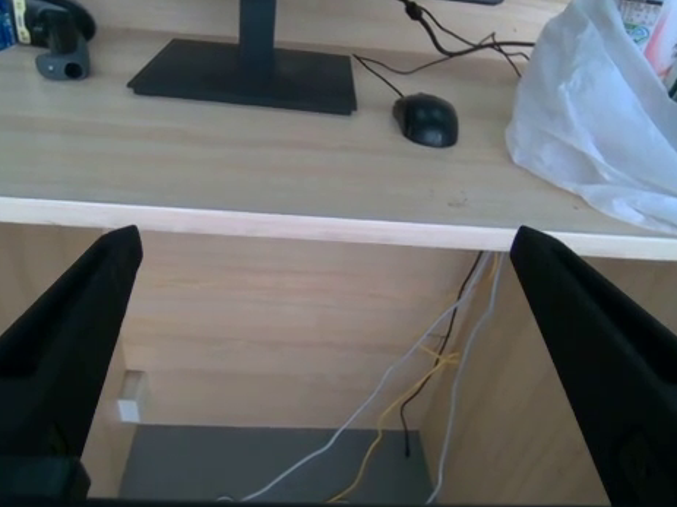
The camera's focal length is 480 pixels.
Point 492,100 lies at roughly 58.0 cm from the camera.
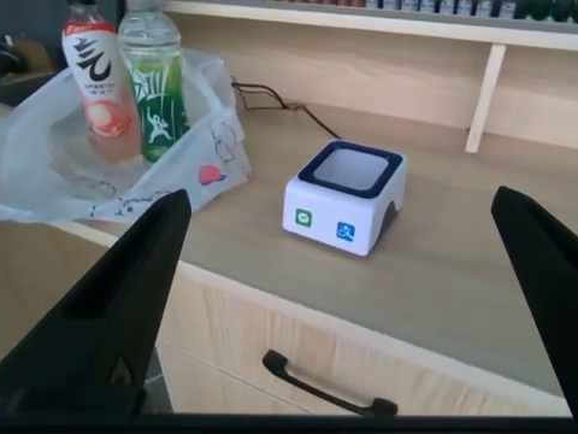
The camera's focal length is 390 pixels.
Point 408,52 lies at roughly 65.3 cm from the camera.
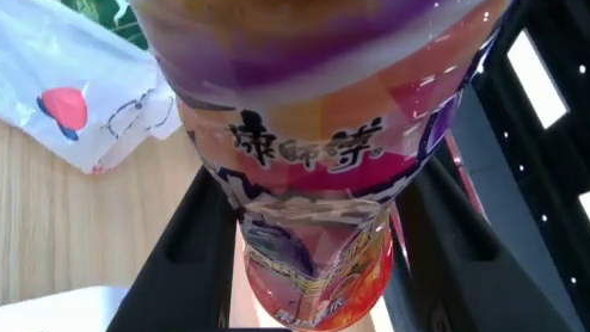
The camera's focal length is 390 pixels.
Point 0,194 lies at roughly 20.5 cm from the camera.
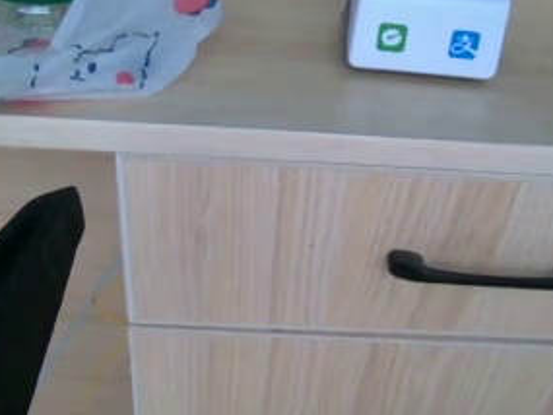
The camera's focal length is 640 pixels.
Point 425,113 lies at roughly 37.0 cm from the camera.
